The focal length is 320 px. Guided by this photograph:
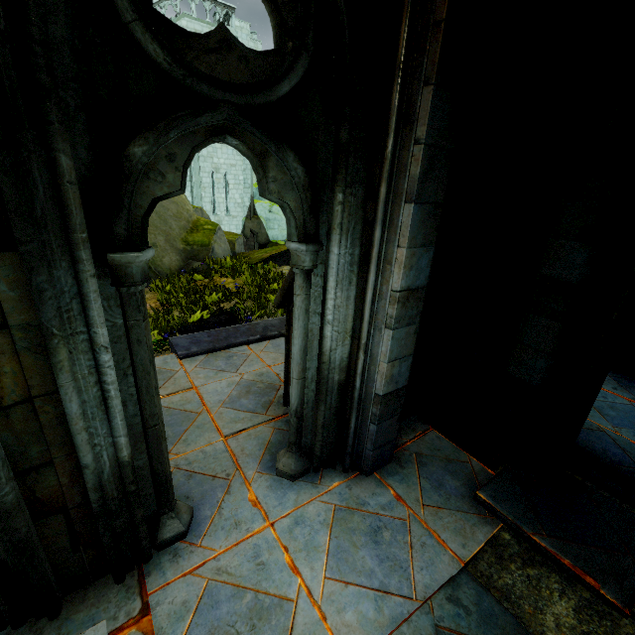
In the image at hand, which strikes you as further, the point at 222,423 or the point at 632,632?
the point at 222,423

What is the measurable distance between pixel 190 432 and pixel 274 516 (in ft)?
4.60

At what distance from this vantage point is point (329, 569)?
235 cm

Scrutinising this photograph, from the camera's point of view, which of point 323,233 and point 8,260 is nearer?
point 8,260

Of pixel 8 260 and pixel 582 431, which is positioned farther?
pixel 582 431

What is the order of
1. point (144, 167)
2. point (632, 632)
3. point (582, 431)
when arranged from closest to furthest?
point (144, 167), point (632, 632), point (582, 431)

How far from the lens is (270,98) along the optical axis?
1788mm

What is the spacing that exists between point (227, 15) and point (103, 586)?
30159 millimetres

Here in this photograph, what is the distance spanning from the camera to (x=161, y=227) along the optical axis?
10500mm

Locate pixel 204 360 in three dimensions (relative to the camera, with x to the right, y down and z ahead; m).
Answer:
(-1.75, 0.67, 4.94)

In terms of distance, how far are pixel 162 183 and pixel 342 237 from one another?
121cm

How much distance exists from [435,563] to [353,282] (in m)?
2.24

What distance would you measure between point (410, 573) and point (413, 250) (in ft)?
7.86

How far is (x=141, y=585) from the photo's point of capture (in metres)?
2.16

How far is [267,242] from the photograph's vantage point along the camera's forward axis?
86.8 feet

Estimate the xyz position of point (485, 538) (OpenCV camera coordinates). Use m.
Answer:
(1.39, 1.83, 2.63)

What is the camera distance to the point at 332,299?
246cm

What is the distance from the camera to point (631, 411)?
14.8 feet

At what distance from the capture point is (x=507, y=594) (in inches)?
92.3

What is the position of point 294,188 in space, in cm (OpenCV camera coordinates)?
(-15, -86, 211)

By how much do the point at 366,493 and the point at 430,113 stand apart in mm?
3083

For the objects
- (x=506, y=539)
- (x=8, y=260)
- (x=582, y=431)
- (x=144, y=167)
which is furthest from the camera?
(x=582, y=431)

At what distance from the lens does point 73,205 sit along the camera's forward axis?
1.39 meters
